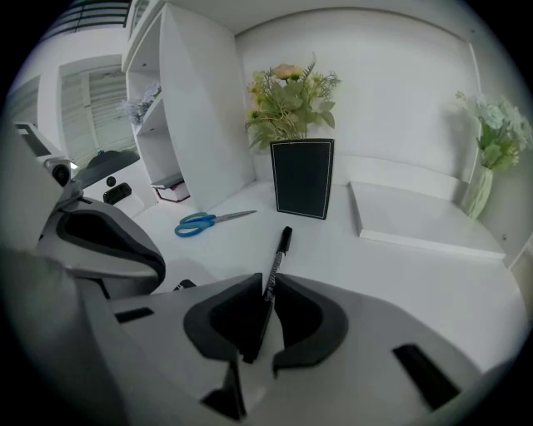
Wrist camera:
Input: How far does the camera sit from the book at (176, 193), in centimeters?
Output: 28.7 cm
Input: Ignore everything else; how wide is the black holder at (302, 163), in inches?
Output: 3.3 in
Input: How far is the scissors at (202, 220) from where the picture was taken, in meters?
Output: 0.216 m
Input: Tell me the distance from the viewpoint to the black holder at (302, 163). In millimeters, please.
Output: 162 mm
